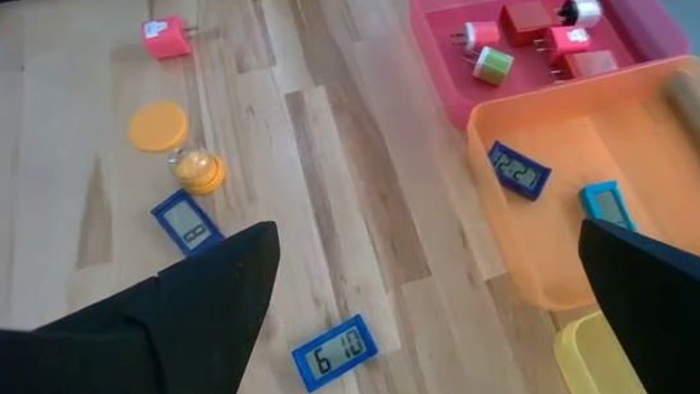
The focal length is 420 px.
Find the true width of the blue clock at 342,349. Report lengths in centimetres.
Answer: 3.3 centimetres
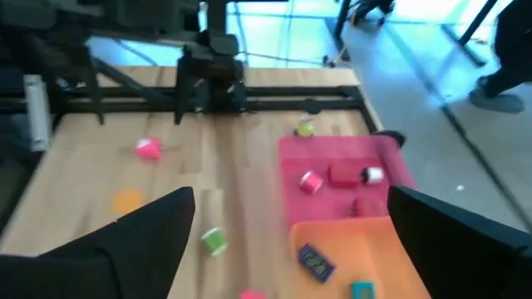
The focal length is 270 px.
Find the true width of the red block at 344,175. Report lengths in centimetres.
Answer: 6.4 centimetres
